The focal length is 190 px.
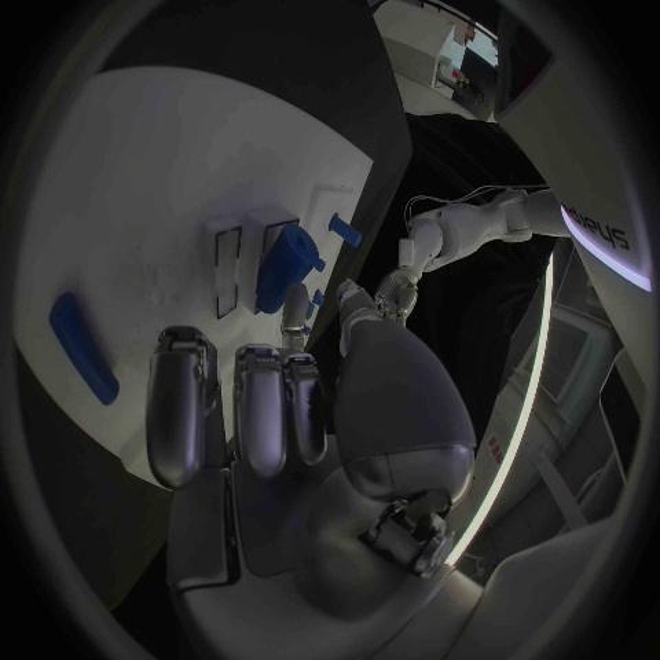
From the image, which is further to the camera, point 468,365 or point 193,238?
point 468,365

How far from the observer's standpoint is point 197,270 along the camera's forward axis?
9.7 centimetres

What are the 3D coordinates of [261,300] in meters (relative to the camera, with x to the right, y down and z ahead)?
(-0.052, -0.019, 0.148)

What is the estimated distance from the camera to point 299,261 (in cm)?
12.8

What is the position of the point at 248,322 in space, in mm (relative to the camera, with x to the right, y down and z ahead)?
(-80, -5, 183)

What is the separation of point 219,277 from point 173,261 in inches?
1.19

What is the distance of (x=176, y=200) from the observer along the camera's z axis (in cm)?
6.5

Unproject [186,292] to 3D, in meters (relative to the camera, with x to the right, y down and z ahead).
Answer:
(-0.087, -0.018, 0.097)

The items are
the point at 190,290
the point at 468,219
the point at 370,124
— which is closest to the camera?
the point at 190,290

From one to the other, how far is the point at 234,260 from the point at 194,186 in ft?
0.153

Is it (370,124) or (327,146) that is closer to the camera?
(327,146)

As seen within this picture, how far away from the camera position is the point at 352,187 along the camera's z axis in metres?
0.239

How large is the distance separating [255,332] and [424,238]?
38.5 centimetres

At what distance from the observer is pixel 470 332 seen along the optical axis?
85.2 cm

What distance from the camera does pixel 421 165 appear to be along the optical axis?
34.51 inches

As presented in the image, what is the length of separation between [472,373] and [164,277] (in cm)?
126.2

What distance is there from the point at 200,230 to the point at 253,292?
0.061 meters

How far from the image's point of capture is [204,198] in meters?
0.078

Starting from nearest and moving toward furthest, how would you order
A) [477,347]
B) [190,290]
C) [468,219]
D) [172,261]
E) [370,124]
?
[172,261] → [190,290] → [370,124] → [468,219] → [477,347]

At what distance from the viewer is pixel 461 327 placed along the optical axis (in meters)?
0.858

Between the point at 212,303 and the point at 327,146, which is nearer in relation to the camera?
the point at 212,303

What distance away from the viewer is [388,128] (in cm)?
23.5

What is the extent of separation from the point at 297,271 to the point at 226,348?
0.318ft
